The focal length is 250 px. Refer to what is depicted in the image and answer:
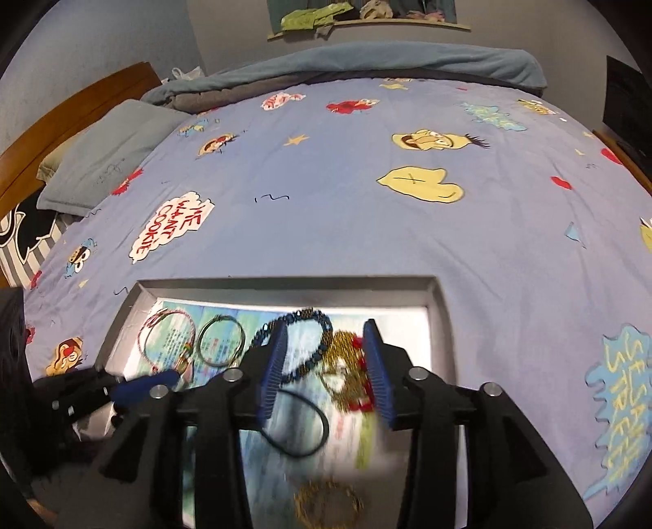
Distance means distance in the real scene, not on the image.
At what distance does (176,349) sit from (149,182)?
19.98 inches

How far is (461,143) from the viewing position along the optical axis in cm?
31.5

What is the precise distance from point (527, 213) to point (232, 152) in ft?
1.705

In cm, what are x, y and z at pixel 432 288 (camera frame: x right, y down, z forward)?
(7.0, 1.4, 14.9)

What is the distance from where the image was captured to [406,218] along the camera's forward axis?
0.765 ft

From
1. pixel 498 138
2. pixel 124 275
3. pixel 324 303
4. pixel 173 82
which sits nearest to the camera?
pixel 324 303

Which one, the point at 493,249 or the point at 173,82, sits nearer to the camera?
the point at 493,249

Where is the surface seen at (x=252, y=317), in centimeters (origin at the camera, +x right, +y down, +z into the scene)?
(-5.7, 4.1, 19.8)

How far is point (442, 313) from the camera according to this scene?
0.440 feet

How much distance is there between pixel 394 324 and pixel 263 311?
104mm

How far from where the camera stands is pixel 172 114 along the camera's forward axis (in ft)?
2.738

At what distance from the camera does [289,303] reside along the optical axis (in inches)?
7.53

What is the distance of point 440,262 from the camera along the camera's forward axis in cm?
19.1

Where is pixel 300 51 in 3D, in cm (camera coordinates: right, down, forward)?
(-9.1, -88.3, 74.2)

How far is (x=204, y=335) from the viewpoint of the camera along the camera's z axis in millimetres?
198

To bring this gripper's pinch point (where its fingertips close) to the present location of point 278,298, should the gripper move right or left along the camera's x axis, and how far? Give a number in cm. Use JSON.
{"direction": "left", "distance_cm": 3.5}

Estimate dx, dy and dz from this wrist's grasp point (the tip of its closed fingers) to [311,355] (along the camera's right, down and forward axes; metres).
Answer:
(-0.009, 0.024, 0.037)

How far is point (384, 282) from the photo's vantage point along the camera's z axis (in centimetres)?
15.8

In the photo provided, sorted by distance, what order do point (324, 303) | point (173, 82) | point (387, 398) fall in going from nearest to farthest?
point (387, 398), point (324, 303), point (173, 82)

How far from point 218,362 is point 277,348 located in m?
0.106

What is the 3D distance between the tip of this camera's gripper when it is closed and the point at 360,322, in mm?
50

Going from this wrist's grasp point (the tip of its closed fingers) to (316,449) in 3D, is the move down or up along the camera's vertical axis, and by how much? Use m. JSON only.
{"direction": "down", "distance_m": 0.074}

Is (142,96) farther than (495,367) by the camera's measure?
Yes

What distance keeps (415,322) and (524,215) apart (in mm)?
183

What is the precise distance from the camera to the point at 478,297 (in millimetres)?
163

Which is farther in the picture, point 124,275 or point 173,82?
point 173,82

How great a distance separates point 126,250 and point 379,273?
39.8cm
